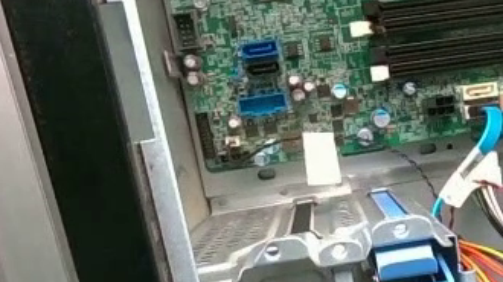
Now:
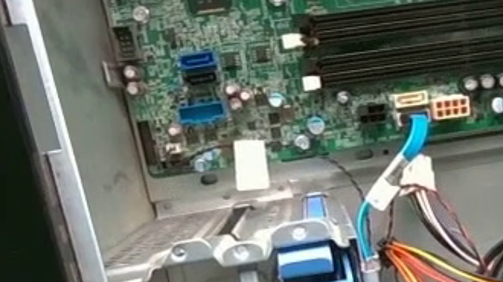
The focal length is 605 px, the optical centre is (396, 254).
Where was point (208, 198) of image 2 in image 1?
[265, 194]
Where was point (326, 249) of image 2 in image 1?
[428, 248]
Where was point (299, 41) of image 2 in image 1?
[367, 30]
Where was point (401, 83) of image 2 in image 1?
[469, 74]
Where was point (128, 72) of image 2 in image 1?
[189, 61]
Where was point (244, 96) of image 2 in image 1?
[308, 87]
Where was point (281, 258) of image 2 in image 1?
[380, 258]
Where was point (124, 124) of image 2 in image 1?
[181, 115]
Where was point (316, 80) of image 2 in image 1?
[384, 70]
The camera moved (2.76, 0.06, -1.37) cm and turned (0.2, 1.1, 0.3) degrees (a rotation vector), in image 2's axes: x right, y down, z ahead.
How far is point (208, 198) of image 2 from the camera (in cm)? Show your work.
In image 1: (265, 194)
Lens distortion: small
With the camera's turn undone = (265, 194) rotated by (-0.2, -1.1, -0.3) degrees = (253, 197)
Shift in x = 253 - 208 = 45 px
Pixels from centre = 253 - 396 = -143 px
Depth = (focal length * move right - pixels from centre * move ahead) / shift = (605 * 2.76 - (-143) * (-1.37)) / 45 = (1669.8 - 195.91) / 45 = 1473.89 / 45 = 32.8 cm
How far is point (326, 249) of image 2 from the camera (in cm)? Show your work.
In image 1: (428, 248)
Lens distortion: small
With the camera's turn undone = (428, 248) rotated by (-0.2, -1.1, -0.3) degrees = (416, 250)
Shift in x = 416 - 326 = 90 px
Pixels from centre = 416 - 396 = 20 px
Depth = (focal length * move right - pixels from centre * move ahead) / shift = (605 * 2.76 - 20 * (-1.37)) / 90 = (1669.8 - (-27.4)) / 90 = 1697.2 / 90 = 18.9 cm
